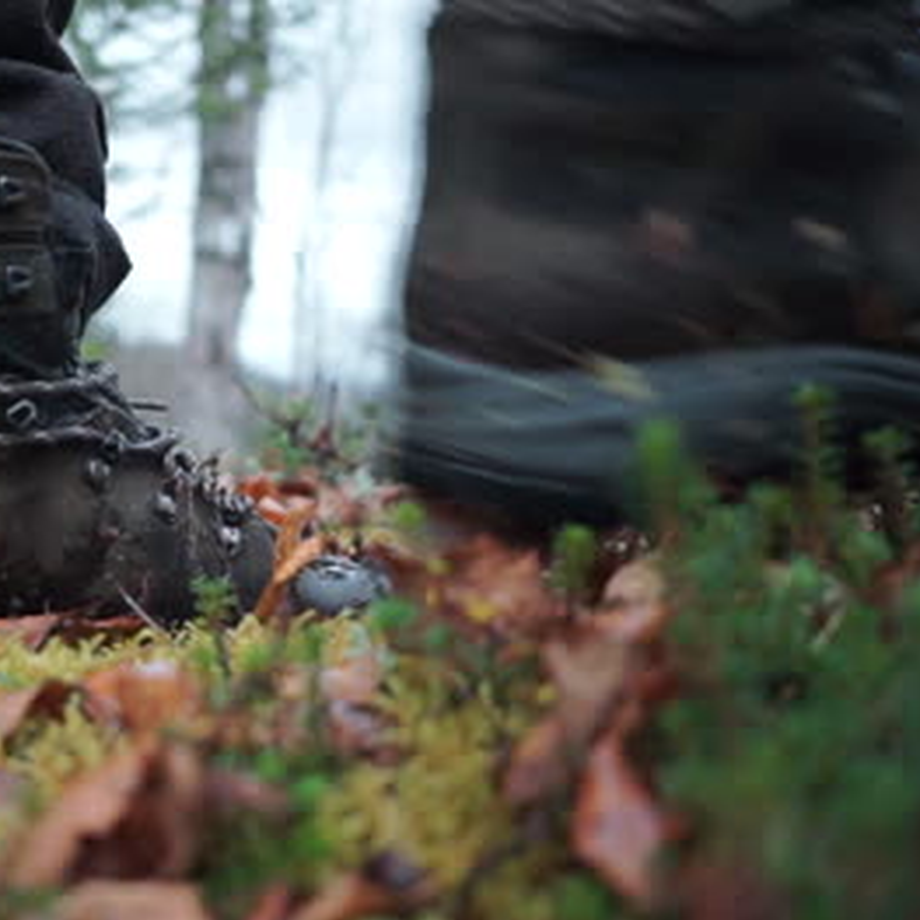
Q1. What distance separates the dry leaf near column 117, row 823 from the camera? Roughly is fine.
A1. 0.52m

